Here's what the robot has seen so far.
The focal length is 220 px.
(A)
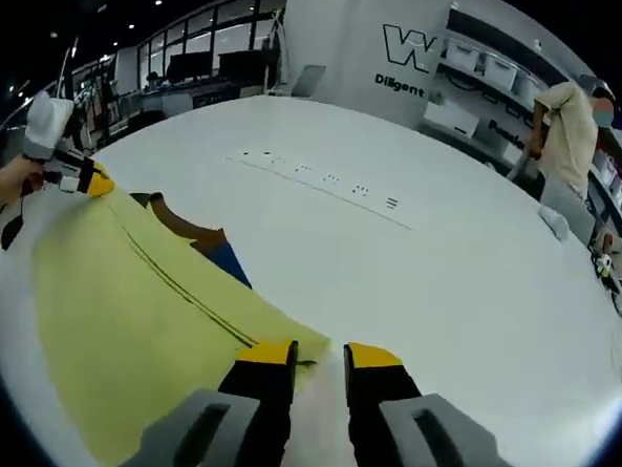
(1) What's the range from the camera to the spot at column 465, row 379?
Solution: 0.108 meters
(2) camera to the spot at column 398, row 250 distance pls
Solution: 0.203 meters
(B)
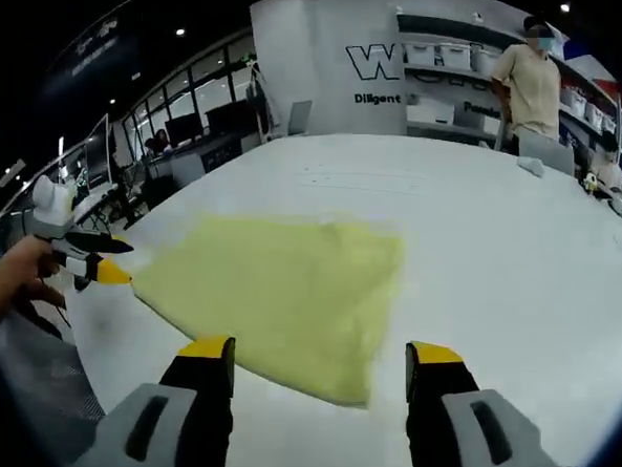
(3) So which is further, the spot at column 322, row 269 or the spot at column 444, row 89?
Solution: the spot at column 444, row 89
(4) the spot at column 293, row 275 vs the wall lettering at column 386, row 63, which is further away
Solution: the wall lettering at column 386, row 63
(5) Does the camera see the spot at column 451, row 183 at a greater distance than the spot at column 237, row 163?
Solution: no
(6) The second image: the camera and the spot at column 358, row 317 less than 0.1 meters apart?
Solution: no
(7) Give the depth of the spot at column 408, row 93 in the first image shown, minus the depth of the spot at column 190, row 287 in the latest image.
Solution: 1.535 meters
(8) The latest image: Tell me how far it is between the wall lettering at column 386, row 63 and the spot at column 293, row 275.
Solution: 2.660 meters
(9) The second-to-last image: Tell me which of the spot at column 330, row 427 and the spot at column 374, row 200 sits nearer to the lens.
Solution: the spot at column 330, row 427
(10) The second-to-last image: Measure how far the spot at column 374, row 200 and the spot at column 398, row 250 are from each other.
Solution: 0.083 meters
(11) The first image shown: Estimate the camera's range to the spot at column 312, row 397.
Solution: 0.103 meters
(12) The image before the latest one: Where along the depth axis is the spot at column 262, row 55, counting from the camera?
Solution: 1.769 meters
